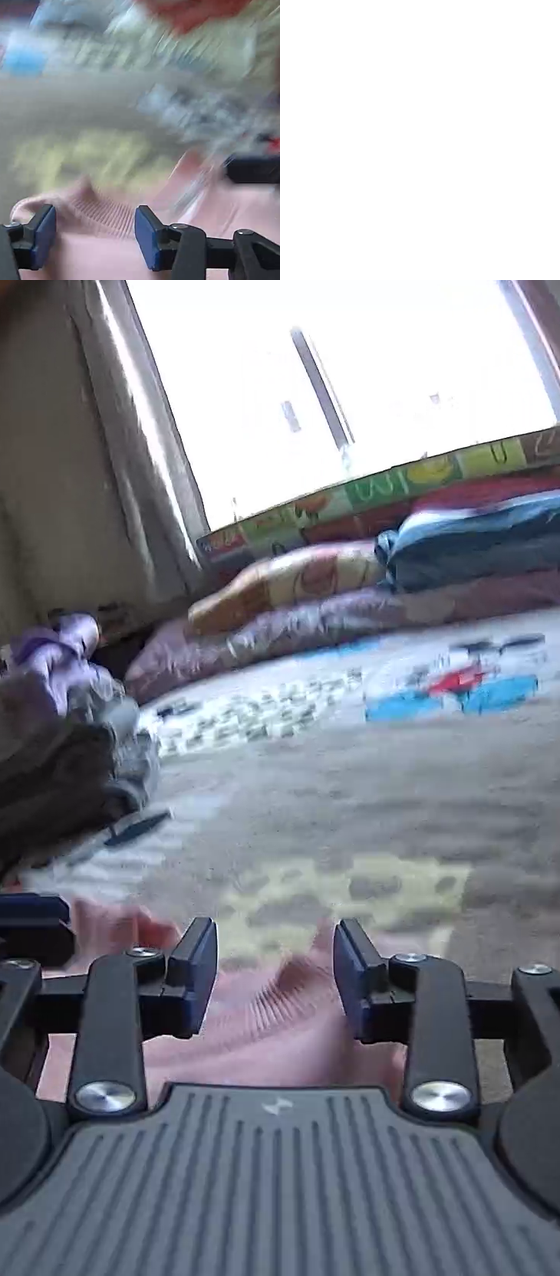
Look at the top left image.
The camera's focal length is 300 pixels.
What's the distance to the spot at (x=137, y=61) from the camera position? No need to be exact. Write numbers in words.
seventy-five centimetres
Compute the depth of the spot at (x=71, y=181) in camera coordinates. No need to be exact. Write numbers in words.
twenty-five centimetres
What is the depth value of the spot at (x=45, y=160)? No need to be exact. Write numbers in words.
twenty-seven centimetres
